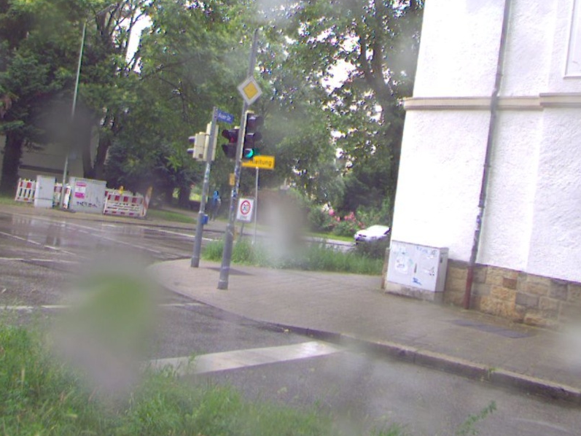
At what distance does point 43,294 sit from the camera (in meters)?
9.49

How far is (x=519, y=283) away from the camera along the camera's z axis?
13.0 meters

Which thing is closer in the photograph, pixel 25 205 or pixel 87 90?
pixel 25 205

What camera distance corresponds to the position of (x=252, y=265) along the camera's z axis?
709 inches

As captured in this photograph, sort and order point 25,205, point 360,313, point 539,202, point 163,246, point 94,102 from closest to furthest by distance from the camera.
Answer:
point 360,313 < point 539,202 < point 163,246 < point 25,205 < point 94,102

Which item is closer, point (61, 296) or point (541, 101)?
point (61, 296)

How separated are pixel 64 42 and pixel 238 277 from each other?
69.7 feet

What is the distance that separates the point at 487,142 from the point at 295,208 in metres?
41.6

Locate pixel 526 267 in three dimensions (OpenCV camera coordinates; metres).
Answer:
(4.17, 0.85, 13.25)

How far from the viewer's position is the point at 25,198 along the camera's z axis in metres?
31.1

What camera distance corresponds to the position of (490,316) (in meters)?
13.3

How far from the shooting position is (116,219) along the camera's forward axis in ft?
107

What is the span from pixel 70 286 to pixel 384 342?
478 centimetres

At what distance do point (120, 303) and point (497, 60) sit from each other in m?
8.46

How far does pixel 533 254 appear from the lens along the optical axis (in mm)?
12883

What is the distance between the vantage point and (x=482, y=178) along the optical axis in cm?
1394

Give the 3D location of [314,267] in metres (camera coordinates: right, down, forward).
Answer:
(0.59, 1.23, 18.72)

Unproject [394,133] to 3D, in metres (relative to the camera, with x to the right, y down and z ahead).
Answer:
(3.33, -2.66, 23.63)

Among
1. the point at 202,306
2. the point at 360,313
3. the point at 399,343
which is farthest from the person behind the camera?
the point at 360,313

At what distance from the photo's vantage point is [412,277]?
1434 centimetres

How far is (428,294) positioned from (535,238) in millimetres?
2247

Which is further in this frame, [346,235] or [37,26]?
[346,235]

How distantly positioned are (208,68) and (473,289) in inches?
931
